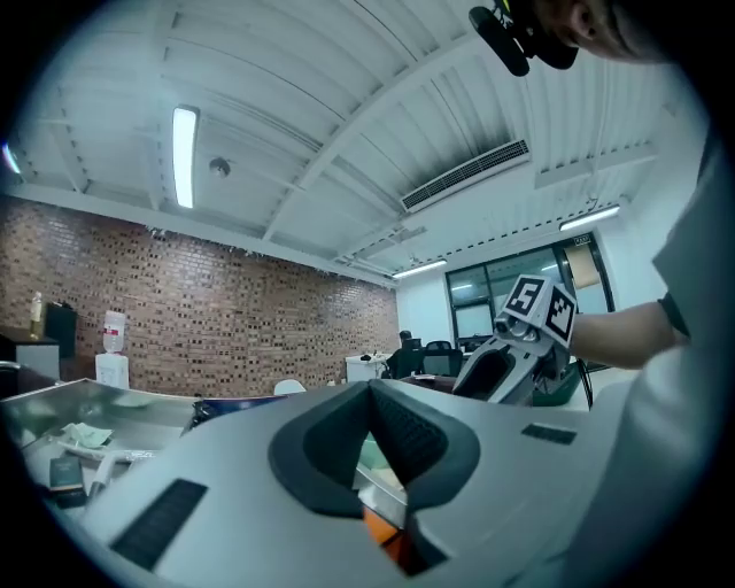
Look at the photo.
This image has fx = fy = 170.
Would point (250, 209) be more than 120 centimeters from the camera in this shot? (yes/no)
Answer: yes
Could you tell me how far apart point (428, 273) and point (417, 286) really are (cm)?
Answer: 60.5 centimeters
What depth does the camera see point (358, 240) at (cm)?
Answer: 407.6 centimeters
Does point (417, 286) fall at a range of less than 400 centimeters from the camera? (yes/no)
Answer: no
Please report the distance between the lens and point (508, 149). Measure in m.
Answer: 1.411 meters
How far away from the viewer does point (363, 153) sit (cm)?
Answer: 192.6 centimeters
